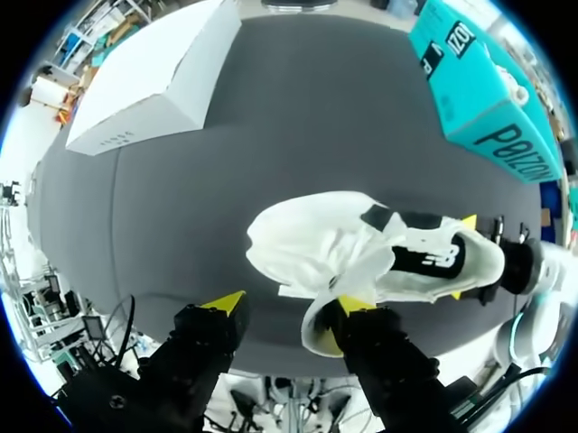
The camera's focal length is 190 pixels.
In the actual world, point <262, 309> is how far from point <382, 154> (cm)?
Answer:
26.1
What depth does the camera see point <448, 202> at (cm)?
Answer:
21.3
Need depth of point <243, 244> from the camera. (in cm)
Answer:
23.4
Estimate the camera's range to point <262, 309>. (in cm)
Answer:
23.5
Guess how far point <382, 154> is from the lens. (in cm)
Answer:
21.9
